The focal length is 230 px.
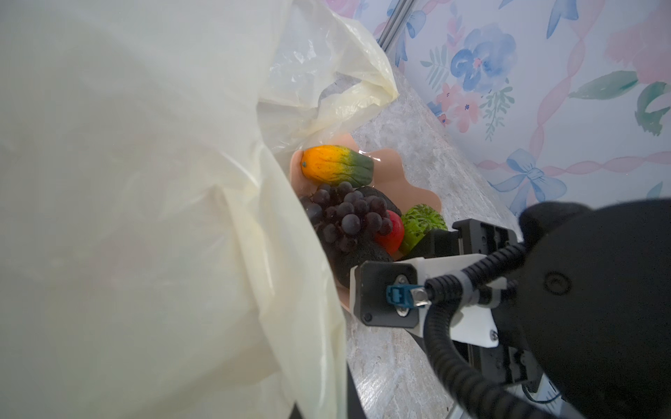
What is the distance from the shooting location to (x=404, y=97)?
633 millimetres

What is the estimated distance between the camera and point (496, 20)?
57.9 centimetres

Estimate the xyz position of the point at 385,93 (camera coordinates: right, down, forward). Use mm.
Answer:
(63, -130, 272)

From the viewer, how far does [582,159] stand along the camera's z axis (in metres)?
0.526

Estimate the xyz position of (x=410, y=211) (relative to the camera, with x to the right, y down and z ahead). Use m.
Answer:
(0.108, -0.003, 0.321)

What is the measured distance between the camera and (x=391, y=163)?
38.1 cm

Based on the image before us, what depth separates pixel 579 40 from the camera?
0.485 metres

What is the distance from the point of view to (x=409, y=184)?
0.384 m

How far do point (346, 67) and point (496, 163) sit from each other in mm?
606

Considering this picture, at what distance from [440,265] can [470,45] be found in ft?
2.452

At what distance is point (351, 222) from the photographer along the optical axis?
0.218 meters

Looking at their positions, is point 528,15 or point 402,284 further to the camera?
point 528,15

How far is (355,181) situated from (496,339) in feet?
0.703

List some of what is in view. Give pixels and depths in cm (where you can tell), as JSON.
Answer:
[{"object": "glossy fruits", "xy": [362, 218], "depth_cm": 23.2}, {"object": "pink dish", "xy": [390, 174], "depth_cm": 38.6}, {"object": "bumpy green ball", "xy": [423, 225]}]

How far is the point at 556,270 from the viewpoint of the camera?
0.073 meters

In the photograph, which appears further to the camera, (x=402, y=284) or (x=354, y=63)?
(x=354, y=63)

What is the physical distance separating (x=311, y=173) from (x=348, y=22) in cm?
14.1
